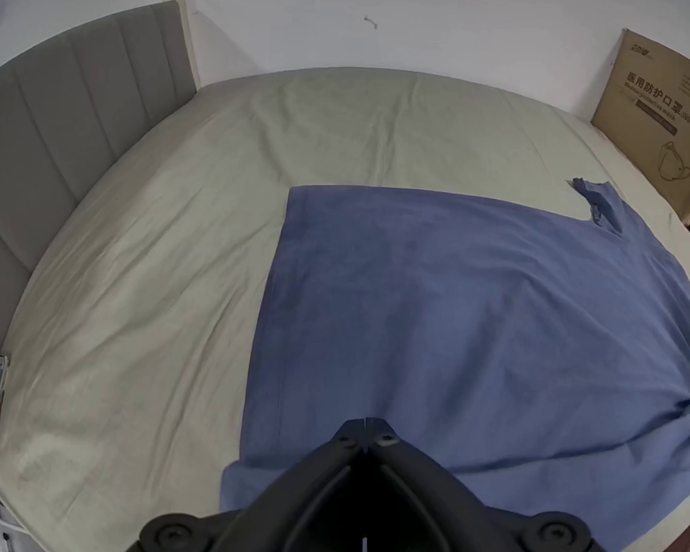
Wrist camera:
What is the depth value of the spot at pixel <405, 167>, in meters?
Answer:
0.345
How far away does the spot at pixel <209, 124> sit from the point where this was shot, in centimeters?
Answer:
48.0
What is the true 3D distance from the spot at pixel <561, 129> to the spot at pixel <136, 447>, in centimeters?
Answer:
101.0
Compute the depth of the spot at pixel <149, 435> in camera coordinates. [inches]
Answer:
6.1
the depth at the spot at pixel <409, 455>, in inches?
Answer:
2.8
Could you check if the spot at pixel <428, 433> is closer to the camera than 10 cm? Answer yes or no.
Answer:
no
